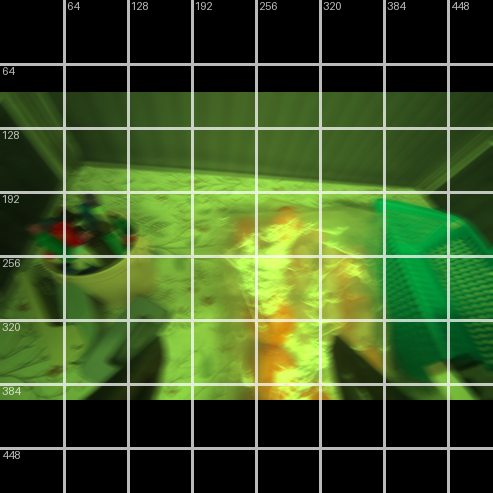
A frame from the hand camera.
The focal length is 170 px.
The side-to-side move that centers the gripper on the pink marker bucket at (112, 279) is 0.163 meters left.
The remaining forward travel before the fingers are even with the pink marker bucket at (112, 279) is 0.108 meters.
